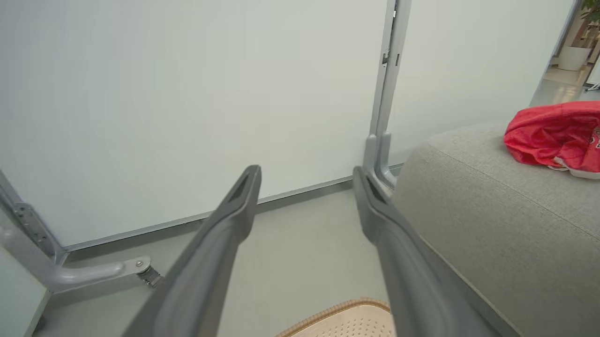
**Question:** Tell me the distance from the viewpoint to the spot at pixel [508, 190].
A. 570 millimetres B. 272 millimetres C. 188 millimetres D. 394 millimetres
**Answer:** D

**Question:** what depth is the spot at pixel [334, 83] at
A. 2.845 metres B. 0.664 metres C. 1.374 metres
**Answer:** B

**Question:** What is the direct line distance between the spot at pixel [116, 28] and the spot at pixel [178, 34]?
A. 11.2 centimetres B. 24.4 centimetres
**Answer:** A

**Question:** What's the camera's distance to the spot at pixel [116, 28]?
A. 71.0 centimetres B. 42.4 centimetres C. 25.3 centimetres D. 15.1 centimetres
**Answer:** B

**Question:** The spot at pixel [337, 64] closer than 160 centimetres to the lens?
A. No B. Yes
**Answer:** B

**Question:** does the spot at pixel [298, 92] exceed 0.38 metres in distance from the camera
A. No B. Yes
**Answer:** B

